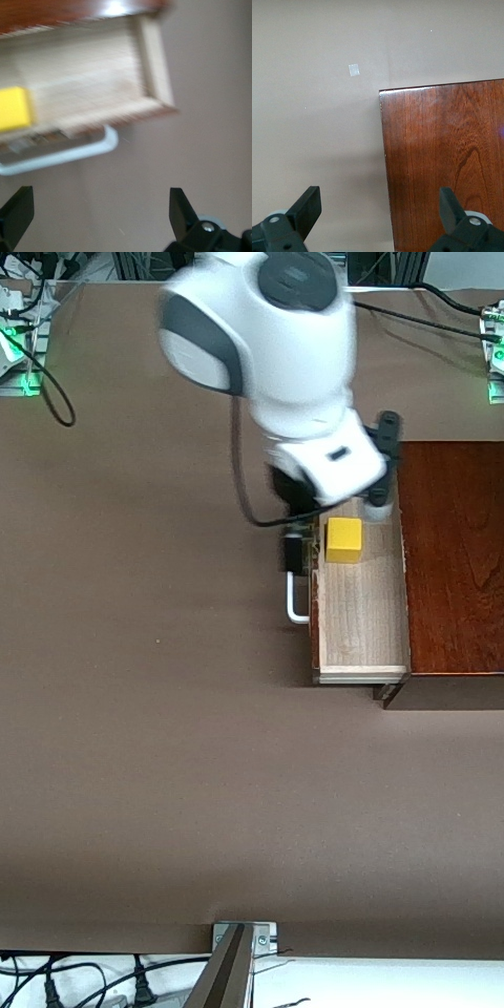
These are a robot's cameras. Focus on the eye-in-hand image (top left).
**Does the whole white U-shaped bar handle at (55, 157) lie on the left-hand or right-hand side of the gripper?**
left

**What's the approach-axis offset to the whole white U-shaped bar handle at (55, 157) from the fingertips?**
148 mm

